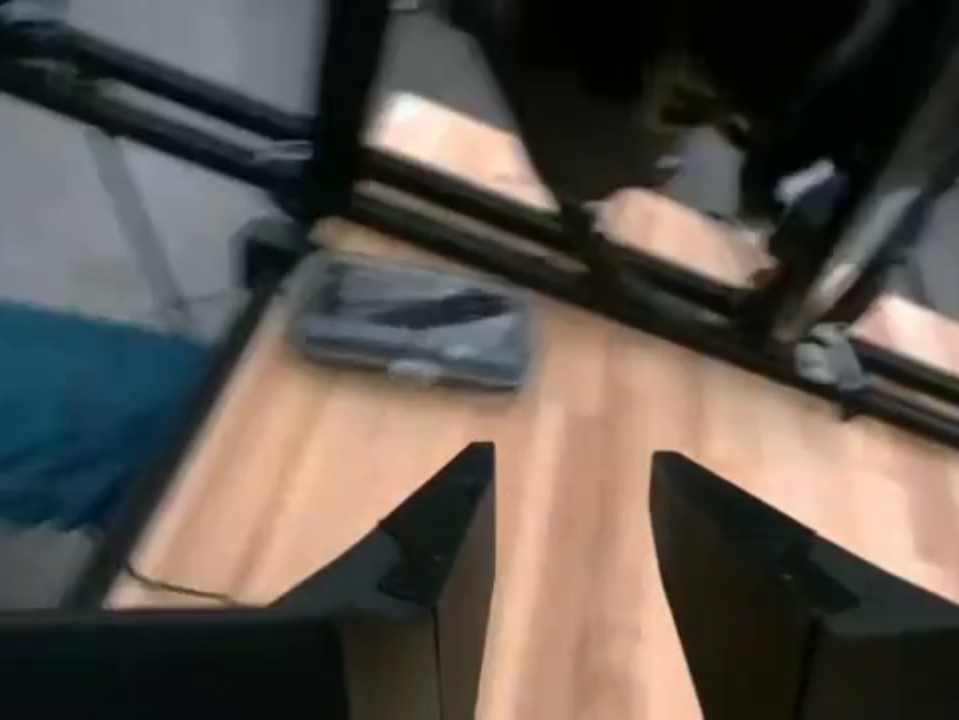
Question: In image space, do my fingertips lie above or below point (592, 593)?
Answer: above

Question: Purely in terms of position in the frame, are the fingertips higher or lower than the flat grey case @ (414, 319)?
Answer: lower

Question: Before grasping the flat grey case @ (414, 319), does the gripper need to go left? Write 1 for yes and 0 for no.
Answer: 1

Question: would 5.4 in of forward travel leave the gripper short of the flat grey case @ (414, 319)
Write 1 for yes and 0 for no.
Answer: 1

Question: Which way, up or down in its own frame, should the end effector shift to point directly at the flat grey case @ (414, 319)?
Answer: down

